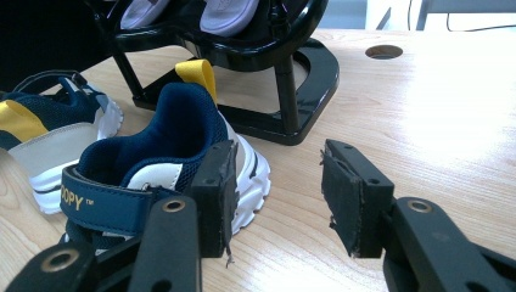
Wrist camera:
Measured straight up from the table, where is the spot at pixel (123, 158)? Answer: 7.6 cm
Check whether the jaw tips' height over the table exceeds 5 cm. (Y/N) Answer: Y
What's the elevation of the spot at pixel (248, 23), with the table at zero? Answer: 11.2 cm
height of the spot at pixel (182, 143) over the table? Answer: 6.3 cm
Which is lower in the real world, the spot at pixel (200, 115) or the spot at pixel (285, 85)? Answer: the spot at pixel (285, 85)
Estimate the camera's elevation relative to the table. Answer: 18.1 cm
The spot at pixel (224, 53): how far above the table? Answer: 9.9 cm
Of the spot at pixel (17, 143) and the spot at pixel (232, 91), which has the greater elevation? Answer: the spot at pixel (17, 143)
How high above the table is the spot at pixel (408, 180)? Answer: 0.0 cm
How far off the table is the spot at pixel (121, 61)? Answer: 6.6 cm
